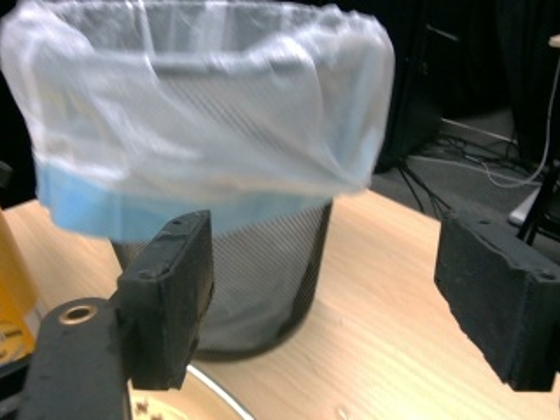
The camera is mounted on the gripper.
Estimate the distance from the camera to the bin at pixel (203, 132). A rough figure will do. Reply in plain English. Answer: Estimated at 18 cm.
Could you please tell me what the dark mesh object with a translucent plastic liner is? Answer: A mesh trash bin
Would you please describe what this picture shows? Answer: A black mesh trash bin with a translucent plastic liner stands on a light wooden surface, with two dark gripper fingers in the foreground and cables on the floor in the background.
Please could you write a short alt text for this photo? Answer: A robot gripper's dark fingers in front of a lined mesh bin on a wooden surface.
